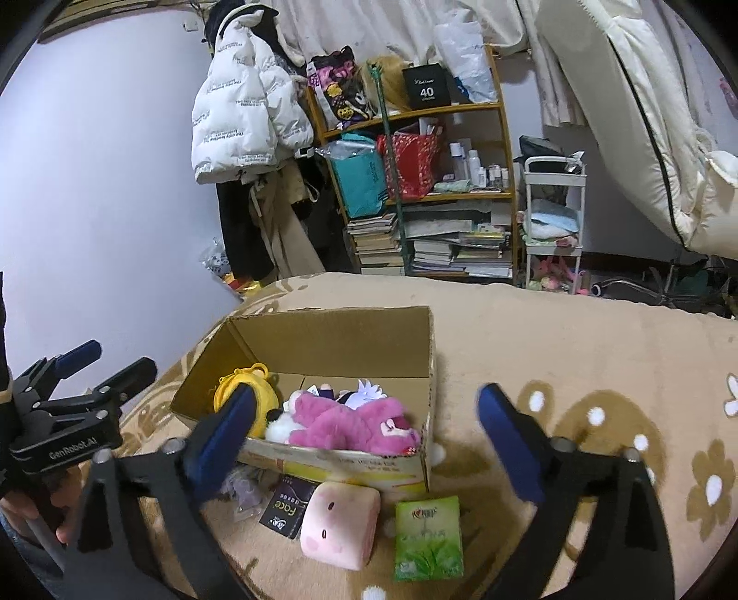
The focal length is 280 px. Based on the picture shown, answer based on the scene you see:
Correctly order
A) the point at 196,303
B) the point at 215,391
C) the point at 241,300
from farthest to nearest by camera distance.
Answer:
the point at 241,300 > the point at 196,303 > the point at 215,391

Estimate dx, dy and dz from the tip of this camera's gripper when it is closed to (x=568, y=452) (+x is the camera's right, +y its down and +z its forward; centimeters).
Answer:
(5.6, 0.5, -7.0)

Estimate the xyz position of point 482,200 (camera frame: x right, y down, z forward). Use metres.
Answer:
(0.429, -0.397, 0.954)

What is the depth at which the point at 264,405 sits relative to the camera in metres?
0.29

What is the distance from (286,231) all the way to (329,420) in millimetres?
1078

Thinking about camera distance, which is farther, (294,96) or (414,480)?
(294,96)

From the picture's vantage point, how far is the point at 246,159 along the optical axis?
0.75 m

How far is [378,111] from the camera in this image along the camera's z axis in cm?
87.3

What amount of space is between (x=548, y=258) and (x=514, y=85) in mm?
737

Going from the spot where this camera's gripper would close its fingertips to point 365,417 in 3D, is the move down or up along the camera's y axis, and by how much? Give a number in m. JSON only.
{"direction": "down", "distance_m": 0.052}

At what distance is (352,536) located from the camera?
0.16m

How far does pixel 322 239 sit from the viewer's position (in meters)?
1.29

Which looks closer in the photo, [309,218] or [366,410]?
[366,410]

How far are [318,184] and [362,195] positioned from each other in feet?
0.99

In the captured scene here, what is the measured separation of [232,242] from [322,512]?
111.4cm

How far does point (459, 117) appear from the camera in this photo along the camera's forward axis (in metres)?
0.96

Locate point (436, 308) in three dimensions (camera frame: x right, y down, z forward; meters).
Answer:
(0.107, 0.003, 0.441)

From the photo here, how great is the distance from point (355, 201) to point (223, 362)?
2.889ft

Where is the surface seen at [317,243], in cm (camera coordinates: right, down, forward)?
(-23.6, -29.0, 128.2)

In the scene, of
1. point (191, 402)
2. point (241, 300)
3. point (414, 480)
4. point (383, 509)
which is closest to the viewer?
point (414, 480)

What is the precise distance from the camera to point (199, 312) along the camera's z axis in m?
1.18

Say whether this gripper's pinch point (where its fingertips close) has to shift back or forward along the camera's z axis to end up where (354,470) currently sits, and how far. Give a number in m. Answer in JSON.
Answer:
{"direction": "forward", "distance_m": 0.058}

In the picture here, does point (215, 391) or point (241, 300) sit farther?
point (241, 300)

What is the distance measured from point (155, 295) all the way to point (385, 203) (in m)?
1.05

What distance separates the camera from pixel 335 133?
0.93 meters

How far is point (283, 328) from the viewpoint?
1.025 ft

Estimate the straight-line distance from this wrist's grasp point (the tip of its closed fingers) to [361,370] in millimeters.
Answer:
208
